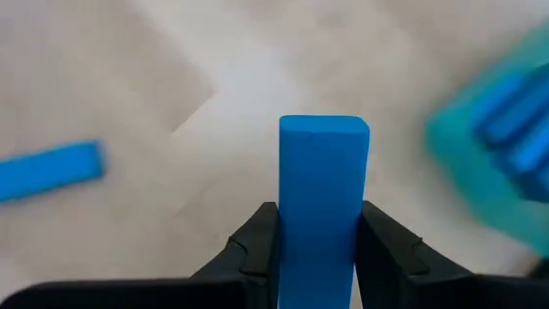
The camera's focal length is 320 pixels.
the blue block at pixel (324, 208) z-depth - 0.087 m
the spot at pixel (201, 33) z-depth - 0.237 m
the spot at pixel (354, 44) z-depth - 0.248 m
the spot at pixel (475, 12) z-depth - 0.257 m
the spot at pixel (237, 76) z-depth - 0.239 m
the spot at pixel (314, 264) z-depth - 0.091 m
